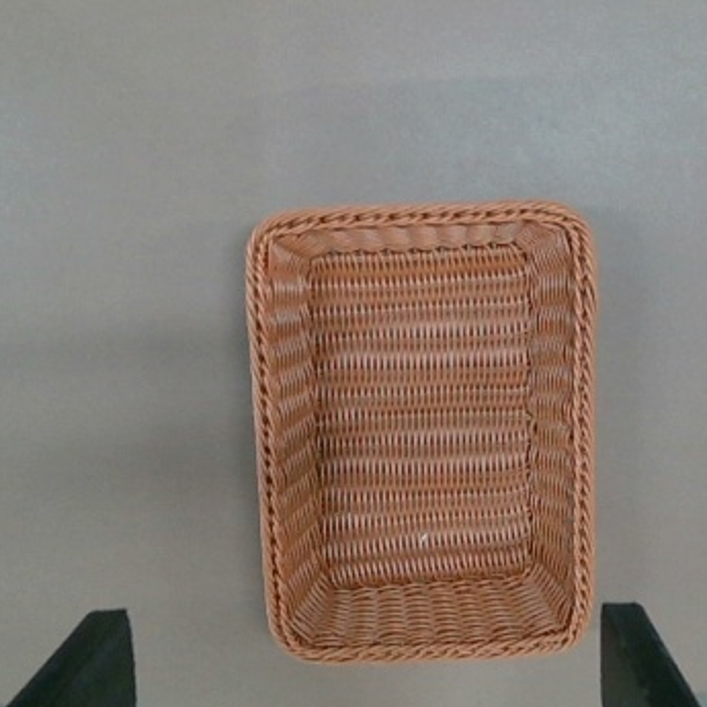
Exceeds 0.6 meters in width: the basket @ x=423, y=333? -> nope
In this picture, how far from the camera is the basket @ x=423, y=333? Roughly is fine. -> Roughly 62 centimeters from the viewpoint.
